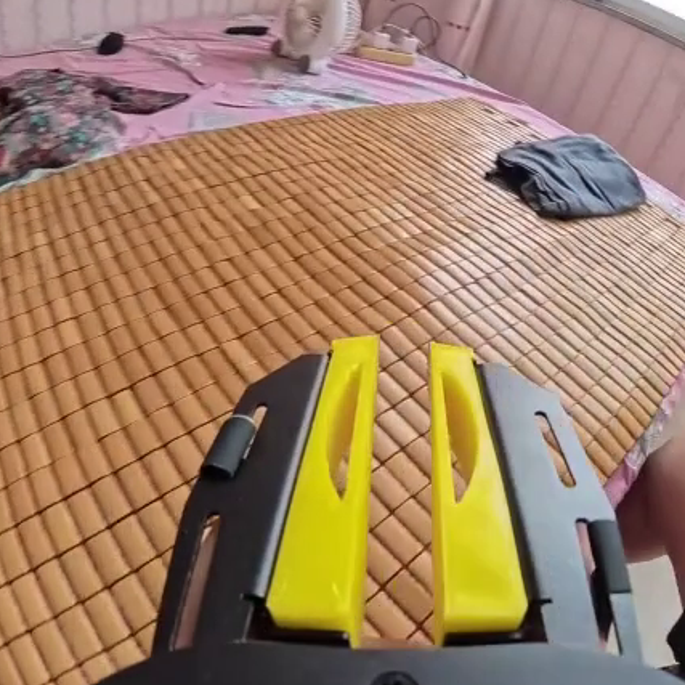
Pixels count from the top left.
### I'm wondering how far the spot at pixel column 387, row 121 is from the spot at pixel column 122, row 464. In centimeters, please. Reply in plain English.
Approximately 92.4 centimeters.

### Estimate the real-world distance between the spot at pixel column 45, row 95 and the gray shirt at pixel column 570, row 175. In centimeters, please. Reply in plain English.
~113.3 centimeters

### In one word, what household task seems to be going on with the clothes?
Tidying

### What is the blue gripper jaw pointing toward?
The gripper jaws are yellow, not blue; they point toward the mat.

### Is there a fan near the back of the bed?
Yes, there's a fan there.

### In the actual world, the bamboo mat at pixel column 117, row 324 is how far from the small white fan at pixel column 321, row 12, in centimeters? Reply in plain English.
Close to 110.9 centimeters.

